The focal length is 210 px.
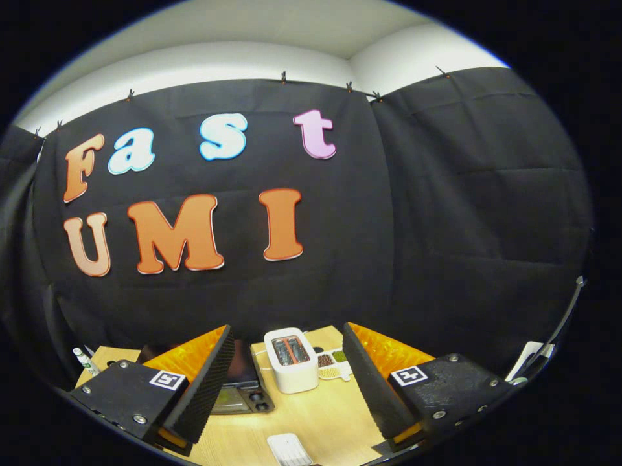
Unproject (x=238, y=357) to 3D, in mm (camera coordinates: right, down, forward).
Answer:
(-165, 346, 407)

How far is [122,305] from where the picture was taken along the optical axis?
0.561m

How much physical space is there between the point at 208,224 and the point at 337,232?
52.7 centimetres

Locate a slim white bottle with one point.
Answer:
[83, 360]

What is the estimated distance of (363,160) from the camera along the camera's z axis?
966 millimetres

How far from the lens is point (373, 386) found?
7.3 cm

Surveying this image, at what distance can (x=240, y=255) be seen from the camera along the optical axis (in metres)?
0.748

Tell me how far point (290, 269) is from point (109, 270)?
2.501 ft

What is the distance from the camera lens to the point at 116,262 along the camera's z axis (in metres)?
0.548

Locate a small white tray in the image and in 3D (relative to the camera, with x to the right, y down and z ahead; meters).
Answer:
[335,365], at (0.095, 0.485, 0.556)

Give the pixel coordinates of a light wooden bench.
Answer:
(317, 414)

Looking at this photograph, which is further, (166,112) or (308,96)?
(308,96)

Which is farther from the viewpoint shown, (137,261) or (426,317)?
(426,317)

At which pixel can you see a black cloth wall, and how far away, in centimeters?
(448,213), 80.4 centimeters

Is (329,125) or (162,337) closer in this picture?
(162,337)

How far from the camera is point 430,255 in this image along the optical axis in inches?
34.69

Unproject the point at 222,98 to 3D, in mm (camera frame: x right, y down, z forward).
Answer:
(-353, -683, 681)

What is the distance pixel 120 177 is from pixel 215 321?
0.768 metres

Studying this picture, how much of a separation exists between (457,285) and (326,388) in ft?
2.356

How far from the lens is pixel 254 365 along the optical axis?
0.386 meters

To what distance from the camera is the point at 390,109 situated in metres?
0.958

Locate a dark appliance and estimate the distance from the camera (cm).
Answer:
(242, 388), 29.5 cm

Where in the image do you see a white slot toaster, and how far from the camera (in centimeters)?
(291, 361), 43.7 centimeters
